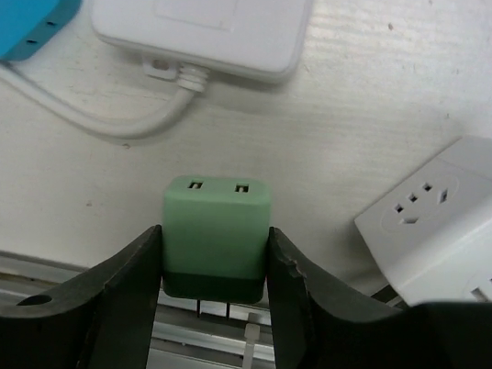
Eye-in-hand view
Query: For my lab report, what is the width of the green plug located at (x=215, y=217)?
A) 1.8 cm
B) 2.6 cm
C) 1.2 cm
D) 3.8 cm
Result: D) 3.8 cm
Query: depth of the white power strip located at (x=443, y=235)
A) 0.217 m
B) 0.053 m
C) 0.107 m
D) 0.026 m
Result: C) 0.107 m
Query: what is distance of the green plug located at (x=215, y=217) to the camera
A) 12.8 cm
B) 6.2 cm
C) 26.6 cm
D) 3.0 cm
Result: A) 12.8 cm
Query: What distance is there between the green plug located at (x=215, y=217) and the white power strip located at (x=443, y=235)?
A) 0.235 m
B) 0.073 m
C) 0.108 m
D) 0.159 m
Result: B) 0.073 m
